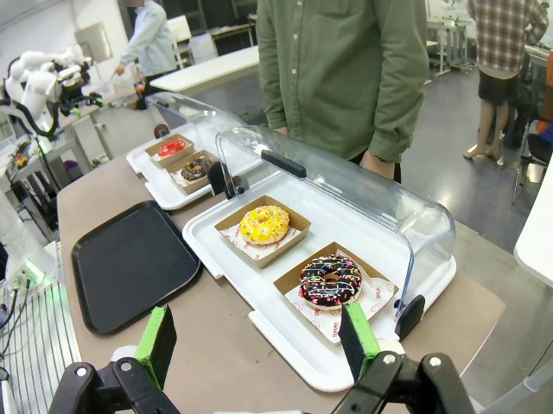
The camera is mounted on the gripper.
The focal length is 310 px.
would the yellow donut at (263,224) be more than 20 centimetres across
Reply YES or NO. NO
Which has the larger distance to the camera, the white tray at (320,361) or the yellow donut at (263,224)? the yellow donut
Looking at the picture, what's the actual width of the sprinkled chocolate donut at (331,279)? 8.9 centimetres
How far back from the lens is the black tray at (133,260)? 60.8 centimetres
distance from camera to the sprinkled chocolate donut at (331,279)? 44.0 centimetres
